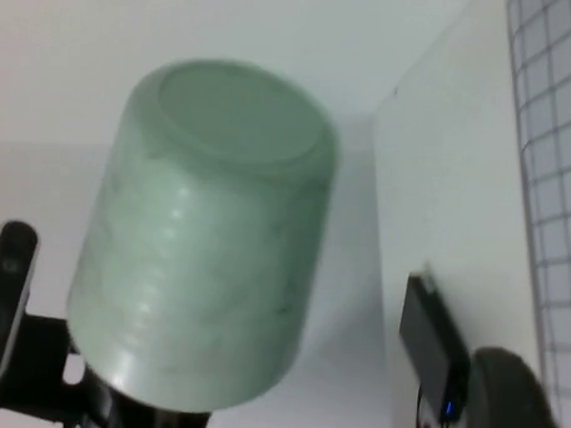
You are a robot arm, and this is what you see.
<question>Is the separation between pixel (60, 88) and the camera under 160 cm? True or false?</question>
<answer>true</answer>
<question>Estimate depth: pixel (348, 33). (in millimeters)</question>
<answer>957 mm</answer>
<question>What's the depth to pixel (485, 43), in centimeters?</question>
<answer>84.6 cm</answer>
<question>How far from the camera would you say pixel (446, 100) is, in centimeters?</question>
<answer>96.7 cm</answer>
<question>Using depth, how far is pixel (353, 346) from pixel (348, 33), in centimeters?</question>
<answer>63.2 cm</answer>
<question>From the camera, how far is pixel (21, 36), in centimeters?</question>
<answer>95.3 cm</answer>
